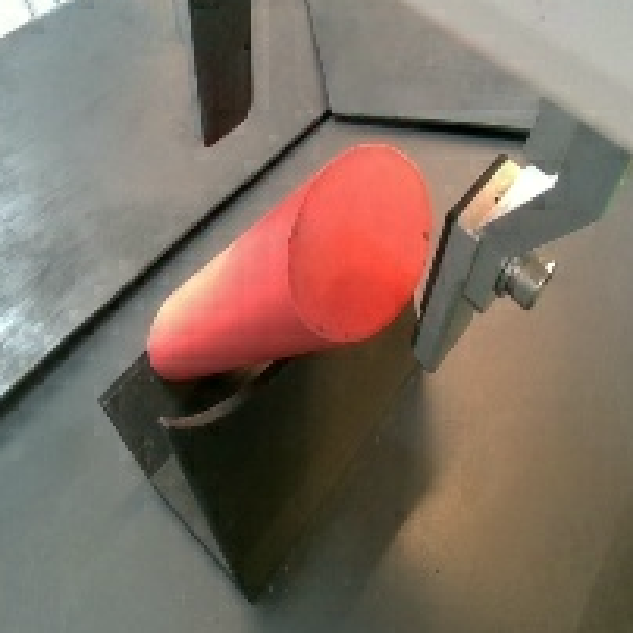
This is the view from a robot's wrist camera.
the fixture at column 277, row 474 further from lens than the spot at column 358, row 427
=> No
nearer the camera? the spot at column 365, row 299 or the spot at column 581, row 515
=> The spot at column 365, row 299
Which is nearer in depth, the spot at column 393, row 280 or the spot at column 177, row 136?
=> The spot at column 393, row 280
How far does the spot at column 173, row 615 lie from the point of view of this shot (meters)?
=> About 0.196 m
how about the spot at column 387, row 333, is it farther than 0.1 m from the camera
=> Yes
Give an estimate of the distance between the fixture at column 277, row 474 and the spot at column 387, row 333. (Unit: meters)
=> About 0.070 m
